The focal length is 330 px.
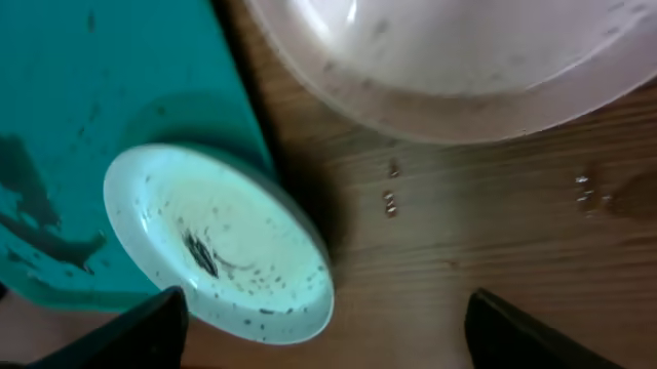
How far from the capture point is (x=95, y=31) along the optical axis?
0.196m

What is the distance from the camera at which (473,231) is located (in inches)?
8.24

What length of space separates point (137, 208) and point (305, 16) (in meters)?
0.209

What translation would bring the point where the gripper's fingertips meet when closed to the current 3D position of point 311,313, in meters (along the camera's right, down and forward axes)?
(-0.011, 0.067, 0.165)

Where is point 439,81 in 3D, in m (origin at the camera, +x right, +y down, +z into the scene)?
(0.057, -0.051, 0.165)

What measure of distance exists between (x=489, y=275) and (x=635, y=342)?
0.109m

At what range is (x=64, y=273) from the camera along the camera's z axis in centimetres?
37.7

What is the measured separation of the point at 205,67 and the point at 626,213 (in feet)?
0.805

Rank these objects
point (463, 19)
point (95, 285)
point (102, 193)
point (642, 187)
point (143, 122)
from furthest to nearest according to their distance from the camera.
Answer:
1. point (95, 285)
2. point (102, 193)
3. point (143, 122)
4. point (642, 187)
5. point (463, 19)

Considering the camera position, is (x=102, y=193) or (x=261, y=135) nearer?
(x=261, y=135)

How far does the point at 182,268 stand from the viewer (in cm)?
30.7

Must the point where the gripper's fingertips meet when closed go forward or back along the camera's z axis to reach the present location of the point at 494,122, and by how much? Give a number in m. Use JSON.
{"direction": "forward", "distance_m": 0.065}

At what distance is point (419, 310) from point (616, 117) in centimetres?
18.2

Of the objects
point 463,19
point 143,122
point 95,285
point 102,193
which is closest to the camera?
point 463,19

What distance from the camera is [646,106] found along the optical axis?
149 millimetres

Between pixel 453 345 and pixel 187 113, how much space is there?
0.896ft

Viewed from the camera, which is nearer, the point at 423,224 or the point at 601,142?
the point at 601,142

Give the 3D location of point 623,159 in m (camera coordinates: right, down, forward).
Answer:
(0.148, -0.012, 0.163)

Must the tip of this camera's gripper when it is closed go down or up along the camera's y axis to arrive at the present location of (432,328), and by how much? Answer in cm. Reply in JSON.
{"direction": "down", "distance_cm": 8.4}

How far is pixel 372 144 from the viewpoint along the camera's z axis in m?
0.194

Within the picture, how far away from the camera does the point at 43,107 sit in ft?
0.795

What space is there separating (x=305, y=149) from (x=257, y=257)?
10.9 centimetres

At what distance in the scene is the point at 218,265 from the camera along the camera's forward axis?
28.9 centimetres

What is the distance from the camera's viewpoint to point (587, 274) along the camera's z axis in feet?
0.671

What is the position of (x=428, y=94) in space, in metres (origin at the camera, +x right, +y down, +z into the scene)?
(0.053, -0.045, 0.170)

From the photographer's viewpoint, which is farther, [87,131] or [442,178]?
[87,131]

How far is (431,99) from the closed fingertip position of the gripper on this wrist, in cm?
12.2
